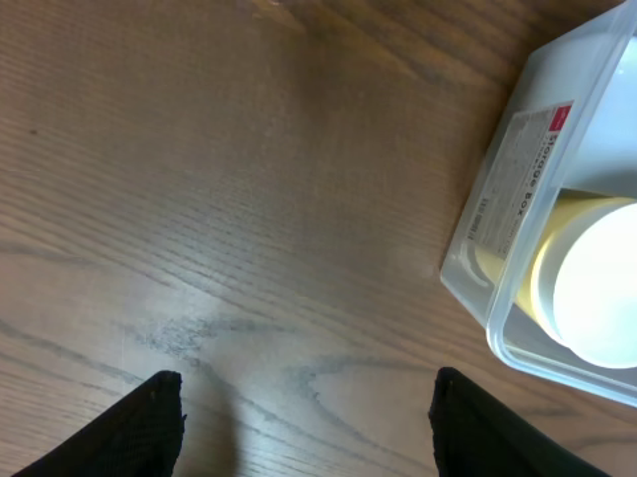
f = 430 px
The estimated depth of pixel [418, 114] from the camera is 10.9 inches.
The estimated depth of pixel [147, 375] from the camera is 11.5 inches.
The estimated depth of pixel [226, 264] from the camera is 11.1 inches.
The estimated depth of pixel [112, 338] from the camera is 11.2 inches.
The estimated depth of pixel [575, 445] from the camera is 13.5 inches.
